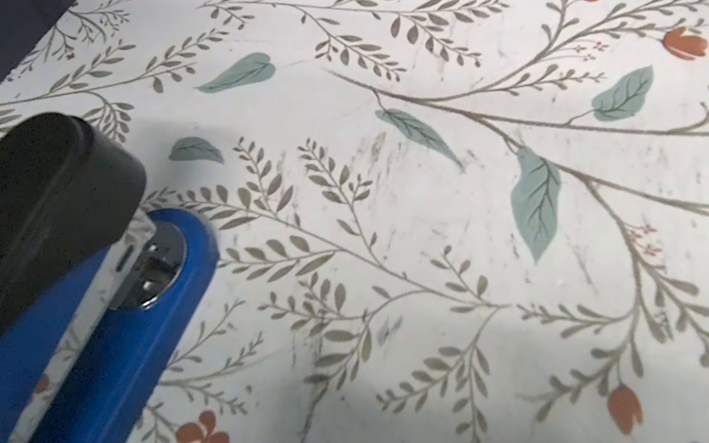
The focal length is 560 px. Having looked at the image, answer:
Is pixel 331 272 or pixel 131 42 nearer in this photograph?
pixel 331 272

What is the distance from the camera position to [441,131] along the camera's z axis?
192 millimetres

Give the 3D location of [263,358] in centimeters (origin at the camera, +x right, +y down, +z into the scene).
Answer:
(-2.4, 3.5, 16.3)

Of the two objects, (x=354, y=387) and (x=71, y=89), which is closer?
(x=354, y=387)

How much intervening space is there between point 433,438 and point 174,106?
0.156 m

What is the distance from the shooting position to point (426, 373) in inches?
5.90

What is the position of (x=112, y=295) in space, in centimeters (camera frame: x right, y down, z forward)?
(-6.2, 1.7, 15.6)

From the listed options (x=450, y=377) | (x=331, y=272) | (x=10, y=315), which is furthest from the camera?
(x=331, y=272)

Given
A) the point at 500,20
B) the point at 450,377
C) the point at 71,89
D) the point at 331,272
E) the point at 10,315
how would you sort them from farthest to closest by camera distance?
the point at 71,89 → the point at 500,20 → the point at 331,272 → the point at 450,377 → the point at 10,315

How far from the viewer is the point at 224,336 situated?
16.9cm

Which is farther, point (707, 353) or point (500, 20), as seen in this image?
point (500, 20)

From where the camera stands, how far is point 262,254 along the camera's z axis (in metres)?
0.181

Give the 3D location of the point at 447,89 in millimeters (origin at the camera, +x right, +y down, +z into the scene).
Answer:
(35, -46, 203)

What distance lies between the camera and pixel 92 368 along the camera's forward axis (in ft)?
0.530

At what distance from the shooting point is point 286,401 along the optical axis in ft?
0.508

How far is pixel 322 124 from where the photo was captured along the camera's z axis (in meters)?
0.206

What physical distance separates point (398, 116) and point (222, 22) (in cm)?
10.4

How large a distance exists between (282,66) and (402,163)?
7.3cm

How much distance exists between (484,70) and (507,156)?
1.59 inches

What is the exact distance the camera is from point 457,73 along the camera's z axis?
0.675 ft

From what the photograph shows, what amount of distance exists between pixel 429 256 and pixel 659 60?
111 millimetres

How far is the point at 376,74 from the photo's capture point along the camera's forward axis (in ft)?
0.705

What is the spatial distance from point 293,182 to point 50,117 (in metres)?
0.075
